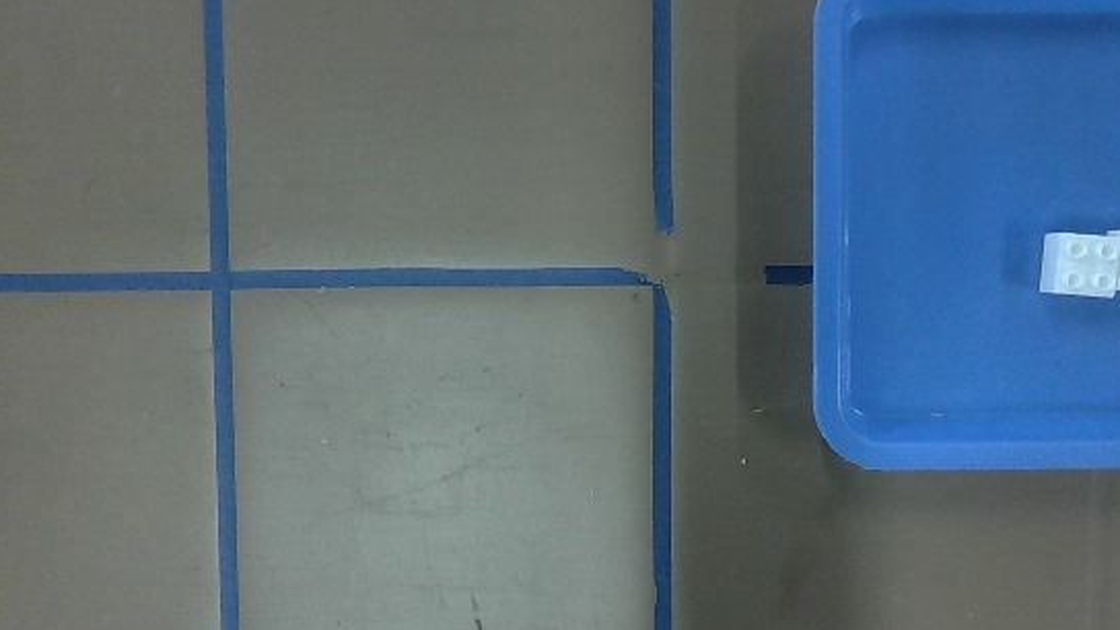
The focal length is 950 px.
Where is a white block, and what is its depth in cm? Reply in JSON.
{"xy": [1081, 262], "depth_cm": 49.8}
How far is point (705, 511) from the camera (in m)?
0.525
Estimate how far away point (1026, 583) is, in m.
0.528
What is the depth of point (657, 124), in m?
0.512
